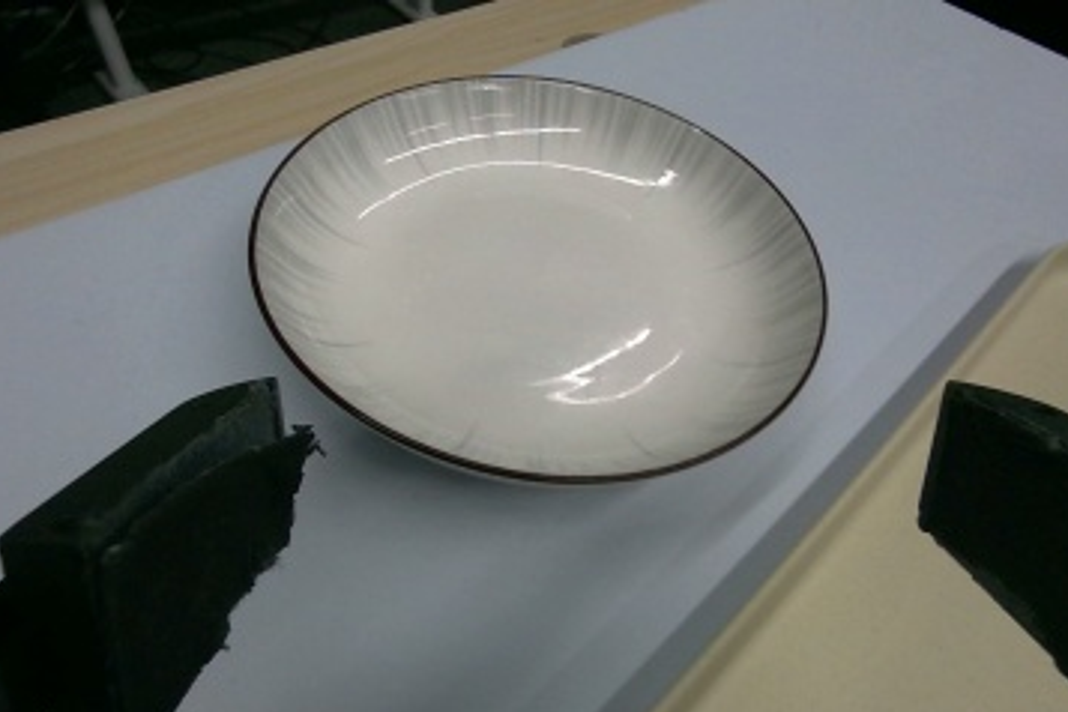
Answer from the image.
(1) Along the camera's axes, how far is it from the tray at pixel (x=961, y=596) to the plate at pixel (x=542, y=270) in each of left/right, up/down and forward/back? Use cm.
Solution: left 12.0 centimetres; up 10.1 centimetres; forward 6.0 centimetres
(2) Is the plate at pixel (x=542, y=270) too wide for the jaws at an opening of 8 centimetres? True or false?
Solution: true
